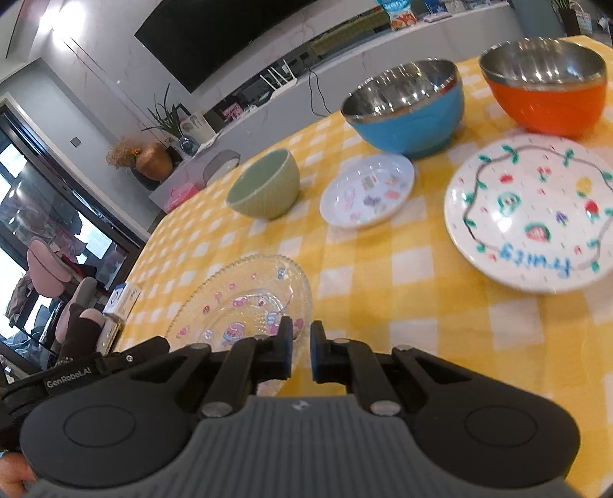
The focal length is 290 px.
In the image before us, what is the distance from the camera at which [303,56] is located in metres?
1.506

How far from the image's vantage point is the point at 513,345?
119 mm

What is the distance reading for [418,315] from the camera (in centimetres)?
16.9

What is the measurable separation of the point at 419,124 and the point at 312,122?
1.596 meters

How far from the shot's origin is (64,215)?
2219 millimetres

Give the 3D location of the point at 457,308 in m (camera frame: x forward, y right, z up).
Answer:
(0.155, 0.094, -0.031)

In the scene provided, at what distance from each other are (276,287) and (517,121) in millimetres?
246

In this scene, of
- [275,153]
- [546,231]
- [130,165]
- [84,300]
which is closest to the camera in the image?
[546,231]

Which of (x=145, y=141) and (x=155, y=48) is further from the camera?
(x=145, y=141)

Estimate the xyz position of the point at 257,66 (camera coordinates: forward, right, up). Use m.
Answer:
(1.604, -0.307, 1.293)

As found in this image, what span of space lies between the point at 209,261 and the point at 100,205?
2598mm

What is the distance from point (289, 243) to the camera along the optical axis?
0.990 ft

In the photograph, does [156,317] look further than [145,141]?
No

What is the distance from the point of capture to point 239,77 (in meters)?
1.682

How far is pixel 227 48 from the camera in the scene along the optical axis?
143.1cm

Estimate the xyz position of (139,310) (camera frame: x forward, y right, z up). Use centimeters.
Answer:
(46.4, -30.3, -9.8)

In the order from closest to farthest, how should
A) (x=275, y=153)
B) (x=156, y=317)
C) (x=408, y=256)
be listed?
(x=408, y=256) < (x=275, y=153) < (x=156, y=317)

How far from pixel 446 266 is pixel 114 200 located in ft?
9.627

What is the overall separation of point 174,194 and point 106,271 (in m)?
1.685

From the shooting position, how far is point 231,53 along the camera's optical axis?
145.8 cm

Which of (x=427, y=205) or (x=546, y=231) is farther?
(x=427, y=205)

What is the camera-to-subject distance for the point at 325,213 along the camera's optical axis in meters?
0.271

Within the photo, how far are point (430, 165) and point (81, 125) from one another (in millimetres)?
3202
